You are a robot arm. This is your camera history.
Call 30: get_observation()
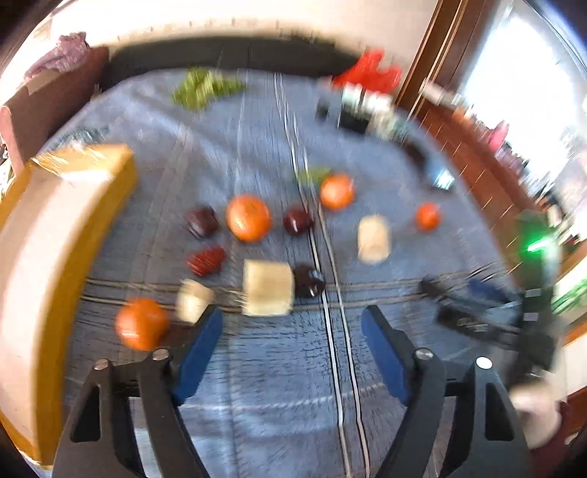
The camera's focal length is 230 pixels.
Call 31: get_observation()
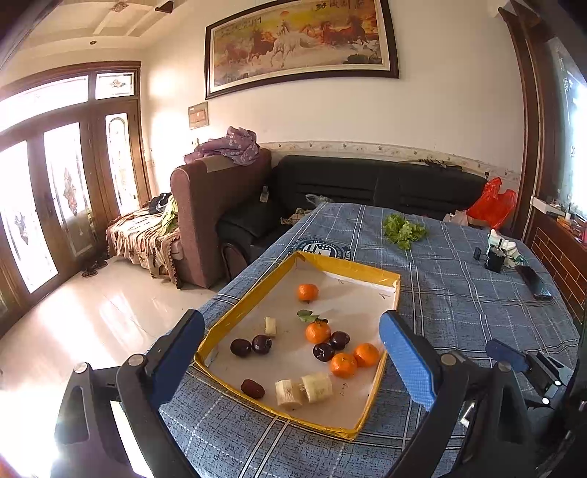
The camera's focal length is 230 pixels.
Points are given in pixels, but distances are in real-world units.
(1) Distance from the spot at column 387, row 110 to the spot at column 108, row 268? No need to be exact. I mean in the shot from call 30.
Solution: approximately 48 centimetres
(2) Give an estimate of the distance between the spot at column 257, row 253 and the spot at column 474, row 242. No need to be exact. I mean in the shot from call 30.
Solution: approximately 32 centimetres
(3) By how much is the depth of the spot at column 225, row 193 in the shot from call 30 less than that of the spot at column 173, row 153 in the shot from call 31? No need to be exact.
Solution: 222 centimetres
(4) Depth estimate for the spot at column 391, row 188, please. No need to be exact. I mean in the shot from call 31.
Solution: approximately 148 centimetres
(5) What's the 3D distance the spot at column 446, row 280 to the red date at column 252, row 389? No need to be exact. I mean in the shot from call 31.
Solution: approximately 46 centimetres
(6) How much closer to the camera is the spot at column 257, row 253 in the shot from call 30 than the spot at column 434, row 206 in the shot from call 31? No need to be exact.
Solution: 119 centimetres
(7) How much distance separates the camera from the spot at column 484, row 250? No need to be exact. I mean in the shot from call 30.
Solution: approximately 25 centimetres
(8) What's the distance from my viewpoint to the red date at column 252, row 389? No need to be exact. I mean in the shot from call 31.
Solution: approximately 23 centimetres
